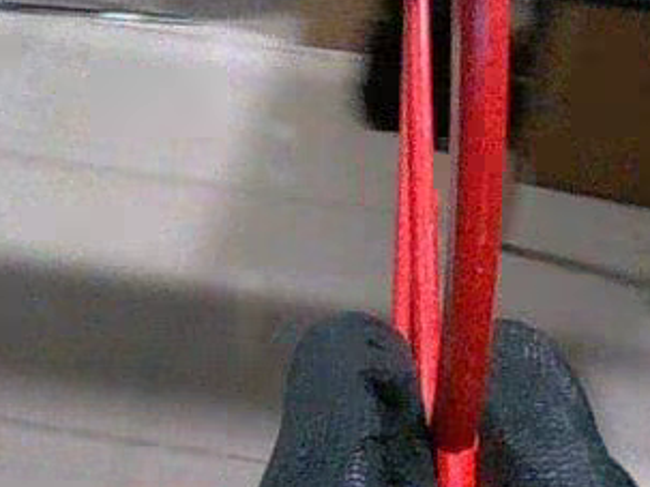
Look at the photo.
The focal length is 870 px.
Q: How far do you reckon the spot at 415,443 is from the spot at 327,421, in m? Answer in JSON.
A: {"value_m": 0.007}
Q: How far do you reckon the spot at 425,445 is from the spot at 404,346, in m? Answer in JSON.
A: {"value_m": 0.014}
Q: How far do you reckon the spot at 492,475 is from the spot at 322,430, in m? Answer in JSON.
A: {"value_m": 0.014}
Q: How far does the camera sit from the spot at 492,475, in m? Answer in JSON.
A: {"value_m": 0.065}
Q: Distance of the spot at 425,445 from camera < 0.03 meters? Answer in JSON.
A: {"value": false}
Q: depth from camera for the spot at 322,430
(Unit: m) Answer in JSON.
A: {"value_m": 0.068}
